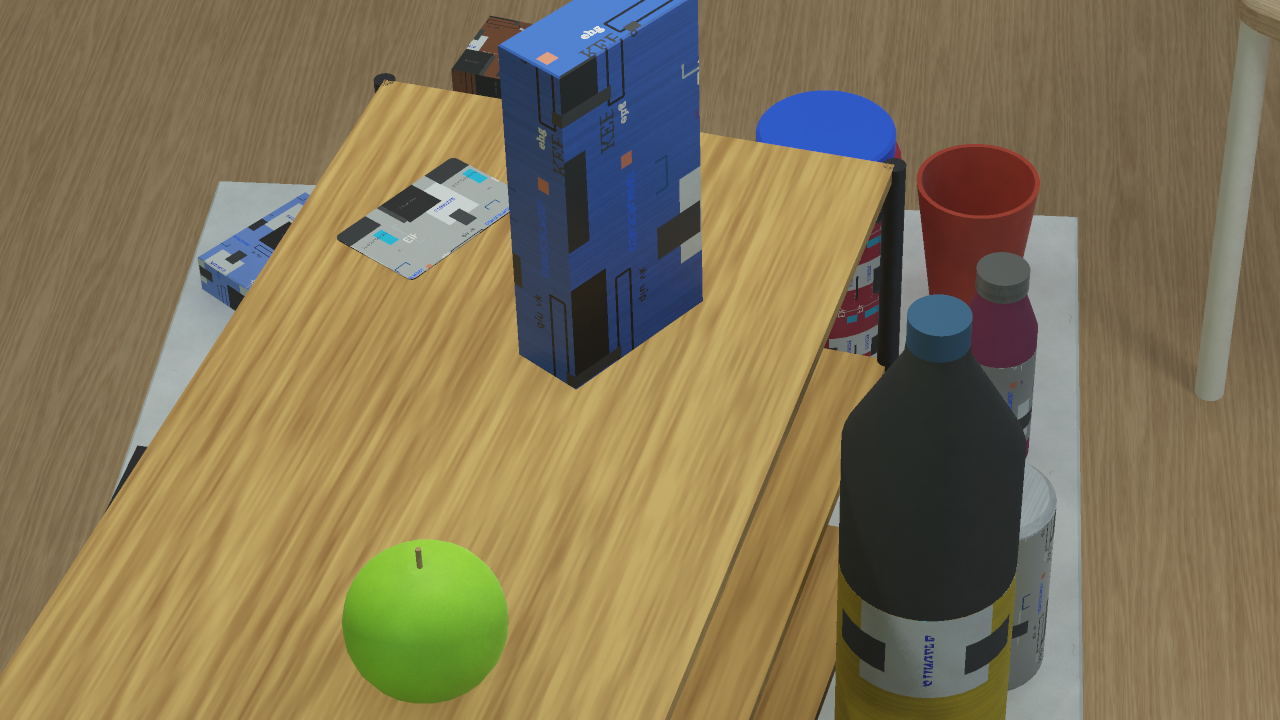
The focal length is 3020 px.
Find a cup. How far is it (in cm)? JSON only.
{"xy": [973, 212], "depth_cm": 187.3}
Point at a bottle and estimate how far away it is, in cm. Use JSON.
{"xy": [928, 532], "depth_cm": 141.7}
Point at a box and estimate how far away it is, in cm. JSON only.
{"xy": [602, 179], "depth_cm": 135.3}
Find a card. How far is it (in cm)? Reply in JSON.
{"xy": [429, 219], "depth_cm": 151.4}
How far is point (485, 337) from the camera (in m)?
1.45
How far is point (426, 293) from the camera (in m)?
1.47
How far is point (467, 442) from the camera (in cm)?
138.9
